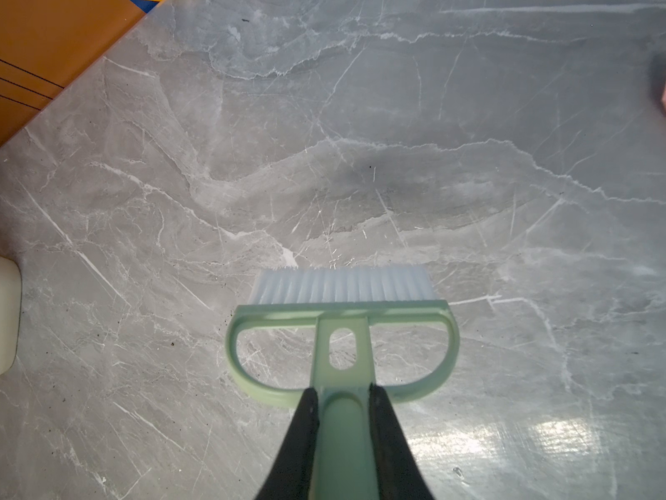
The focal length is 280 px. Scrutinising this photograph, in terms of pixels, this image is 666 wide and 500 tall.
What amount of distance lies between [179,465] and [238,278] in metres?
0.20

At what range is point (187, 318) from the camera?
1.035ft

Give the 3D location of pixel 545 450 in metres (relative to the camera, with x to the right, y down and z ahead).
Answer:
(0.140, 0.123, 0.183)

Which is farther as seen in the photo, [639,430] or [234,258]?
[234,258]

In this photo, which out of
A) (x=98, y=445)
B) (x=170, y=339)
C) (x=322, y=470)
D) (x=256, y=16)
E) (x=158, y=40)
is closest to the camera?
(x=322, y=470)

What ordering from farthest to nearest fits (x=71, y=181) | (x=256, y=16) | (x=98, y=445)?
(x=71, y=181)
(x=98, y=445)
(x=256, y=16)

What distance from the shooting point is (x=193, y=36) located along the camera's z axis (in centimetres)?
32.3

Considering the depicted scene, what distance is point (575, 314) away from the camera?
0.582 ft

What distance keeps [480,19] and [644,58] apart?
0.344 ft

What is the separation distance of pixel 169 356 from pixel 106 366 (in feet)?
0.38

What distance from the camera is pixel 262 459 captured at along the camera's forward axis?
272 mm

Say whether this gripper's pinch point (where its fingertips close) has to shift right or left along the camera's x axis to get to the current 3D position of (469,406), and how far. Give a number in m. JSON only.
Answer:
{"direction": "right", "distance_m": 0.096}

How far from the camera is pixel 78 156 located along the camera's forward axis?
0.41 m

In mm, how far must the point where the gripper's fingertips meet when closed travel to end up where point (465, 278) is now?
147

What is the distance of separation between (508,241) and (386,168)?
0.342ft

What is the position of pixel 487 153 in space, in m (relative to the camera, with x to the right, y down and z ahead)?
(0.113, -0.066, 0.199)

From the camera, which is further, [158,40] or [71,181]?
[71,181]

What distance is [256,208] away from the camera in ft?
0.92

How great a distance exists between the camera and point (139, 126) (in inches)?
14.03

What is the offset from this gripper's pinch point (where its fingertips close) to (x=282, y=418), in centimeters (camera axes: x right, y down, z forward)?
(-4.9, 9.6, 16.9)

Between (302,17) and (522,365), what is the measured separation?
33.2 centimetres

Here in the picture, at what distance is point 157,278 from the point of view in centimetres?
33.6

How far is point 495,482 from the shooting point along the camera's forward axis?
195 mm

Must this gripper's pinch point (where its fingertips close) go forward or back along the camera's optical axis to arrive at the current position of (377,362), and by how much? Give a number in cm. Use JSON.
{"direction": "forward", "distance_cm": 13.4}

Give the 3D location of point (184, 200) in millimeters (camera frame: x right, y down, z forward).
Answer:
(-166, -52, 321)

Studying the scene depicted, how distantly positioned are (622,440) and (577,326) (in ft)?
0.22

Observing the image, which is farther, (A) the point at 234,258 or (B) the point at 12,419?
(B) the point at 12,419
